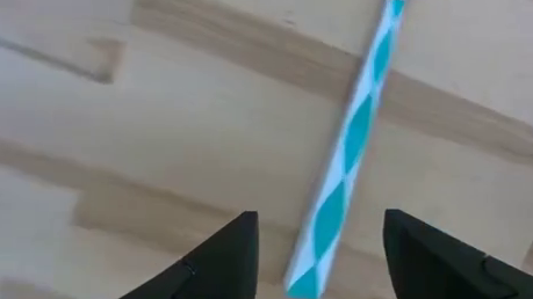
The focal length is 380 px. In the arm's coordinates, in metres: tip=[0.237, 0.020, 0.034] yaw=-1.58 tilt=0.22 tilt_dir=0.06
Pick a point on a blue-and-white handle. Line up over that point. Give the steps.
Blue-and-white handle: pixel (311, 261)
Going straight down, the gripper lands at: (321, 197)
Offset right in the image ≈ -0.004 m
Offset up in the image ≈ -0.027 m
Image right, in the arm's axes = (cos(yaw), sin(yaw)) = (cos(-1.58), sin(-1.58)) = (-0.009, -1.000)
Image up, in the arm's axes = (-sin(yaw), cos(yaw)) = (1.000, -0.009)
Move = offset right · image right + offset up · image up = -0.004 · (-0.009, -1.000) + (-0.027) · (1.000, -0.009) = (-0.027, 0.004) m
New position = tip + move = (0.237, 0.020) + (-0.027, 0.004) = (0.210, 0.024) m
Length of the move = √((-0.027)² + 0.004²) = 0.027 m
Lined up before the move (within 0.02 m)? 0.027 ≥ 0.02, so no
